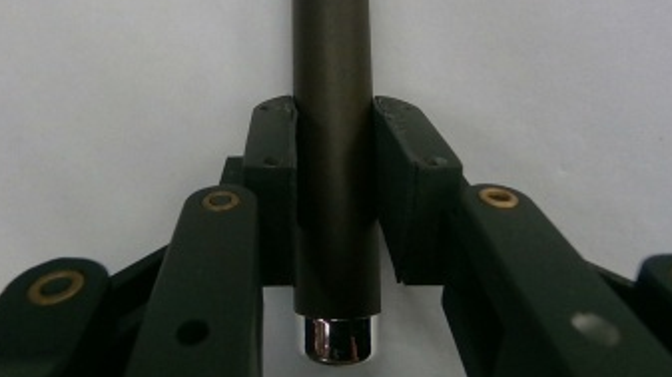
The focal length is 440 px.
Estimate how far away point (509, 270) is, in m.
0.055
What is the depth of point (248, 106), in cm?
11.3
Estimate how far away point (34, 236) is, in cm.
11.4
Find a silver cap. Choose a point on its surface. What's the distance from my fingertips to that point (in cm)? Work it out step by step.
Where the fingertips would meet: pixel (336, 168), depth ≈ 11.2 cm
Silver cap: pixel (336, 340), depth ≈ 7.9 cm
Forward = object depth − fingertip depth = 7.9 − 11.2 = -3.3 cm
Right of the fingertips ≈ -0.3 cm
Down from the fingertips ≈ 3.0 cm
Distance = √(forward² + right² + down²) = √((-3.3)² + (-0.3)² + 3.0²) = 4.5 cm
